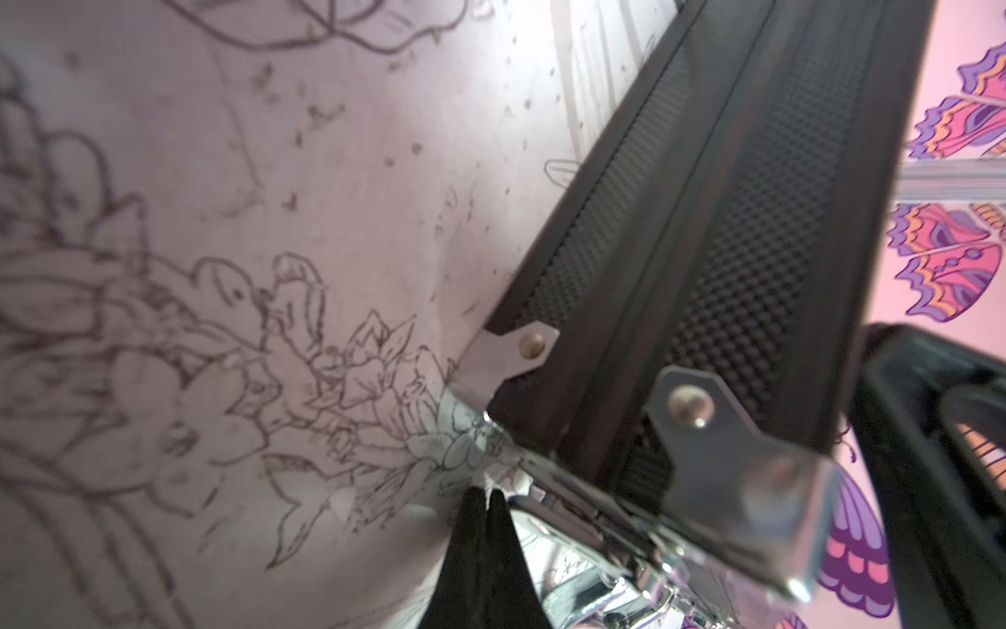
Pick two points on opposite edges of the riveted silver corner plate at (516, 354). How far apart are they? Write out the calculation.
Actual size ≈ 2.5 cm
Opposite edges: (453, 393), (543, 322)
Apparent size = √((543 − 453)² + (393 − 322)²) = 115 px
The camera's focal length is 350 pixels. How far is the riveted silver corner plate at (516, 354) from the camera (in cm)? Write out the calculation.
Distance from the camera = focal length × actual size / apparent size = 350 × 2.5 / 115 = 7.6 cm
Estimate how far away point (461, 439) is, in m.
0.088
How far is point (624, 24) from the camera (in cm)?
10.5
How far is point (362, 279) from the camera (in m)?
0.062
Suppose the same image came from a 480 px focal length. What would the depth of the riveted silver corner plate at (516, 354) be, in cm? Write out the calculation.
Distance from the camera = focal length × actual size / apparent size = 480 × 2.5 / 115 = 10.4 cm
